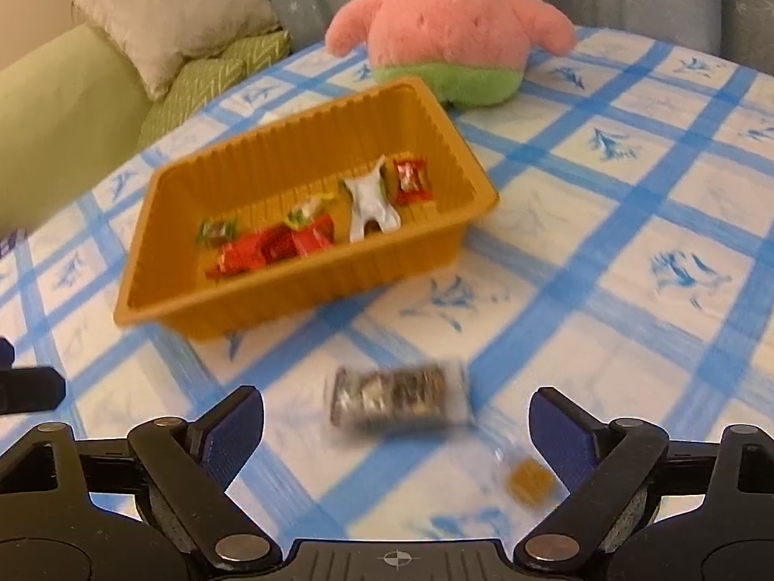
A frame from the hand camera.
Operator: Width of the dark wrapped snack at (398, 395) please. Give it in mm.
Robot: Just about 39 millimetres.
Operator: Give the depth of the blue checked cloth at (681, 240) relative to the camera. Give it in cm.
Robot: It's about 34.5 centimetres away.
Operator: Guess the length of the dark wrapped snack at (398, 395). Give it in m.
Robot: Around 0.082 metres, longest side.
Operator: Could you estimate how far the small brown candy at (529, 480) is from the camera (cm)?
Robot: 24.6 centimetres or so.
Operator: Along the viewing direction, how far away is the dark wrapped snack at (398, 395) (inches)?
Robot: 11.4 inches or so.
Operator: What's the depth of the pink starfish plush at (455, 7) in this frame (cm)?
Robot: 44.4 centimetres.
